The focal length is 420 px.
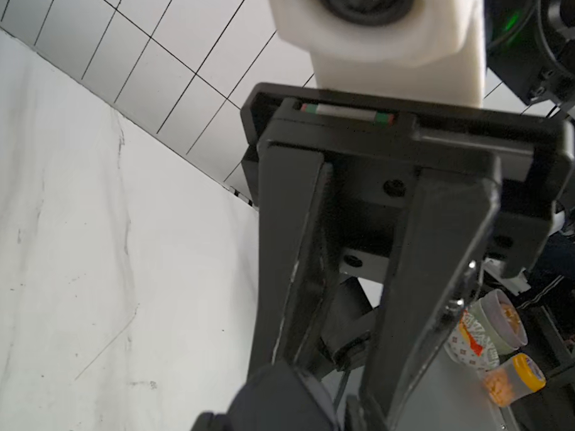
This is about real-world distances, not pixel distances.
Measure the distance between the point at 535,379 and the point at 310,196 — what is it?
881mm

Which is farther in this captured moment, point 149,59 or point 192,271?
point 149,59

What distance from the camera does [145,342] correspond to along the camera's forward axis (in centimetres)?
41.7

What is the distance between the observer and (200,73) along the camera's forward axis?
0.653m

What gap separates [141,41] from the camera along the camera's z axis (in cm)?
62.4

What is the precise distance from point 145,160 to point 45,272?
0.765 feet

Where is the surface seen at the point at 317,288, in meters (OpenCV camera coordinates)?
(0.010, 0.022, 0.145)

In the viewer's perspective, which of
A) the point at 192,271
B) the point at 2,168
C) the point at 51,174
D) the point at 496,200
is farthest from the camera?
the point at 192,271

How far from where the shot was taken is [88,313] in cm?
39.1

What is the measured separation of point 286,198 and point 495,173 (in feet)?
0.202

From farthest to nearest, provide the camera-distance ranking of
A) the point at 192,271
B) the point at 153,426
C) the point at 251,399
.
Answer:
the point at 192,271
the point at 153,426
the point at 251,399

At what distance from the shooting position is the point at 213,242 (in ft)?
1.899

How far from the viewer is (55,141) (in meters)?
0.482

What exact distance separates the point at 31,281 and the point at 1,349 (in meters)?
0.062

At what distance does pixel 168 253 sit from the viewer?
0.506 meters

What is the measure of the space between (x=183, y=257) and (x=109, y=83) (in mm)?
329

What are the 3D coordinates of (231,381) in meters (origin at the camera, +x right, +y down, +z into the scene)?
(-0.062, 0.166, 0.467)

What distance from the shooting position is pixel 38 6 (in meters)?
0.592

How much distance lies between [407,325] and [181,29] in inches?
23.94

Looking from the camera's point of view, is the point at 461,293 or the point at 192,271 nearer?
the point at 461,293

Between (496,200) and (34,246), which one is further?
(34,246)

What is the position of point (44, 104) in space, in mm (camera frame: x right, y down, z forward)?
(-304, -130, 503)

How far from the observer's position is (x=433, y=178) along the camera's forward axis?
130 mm
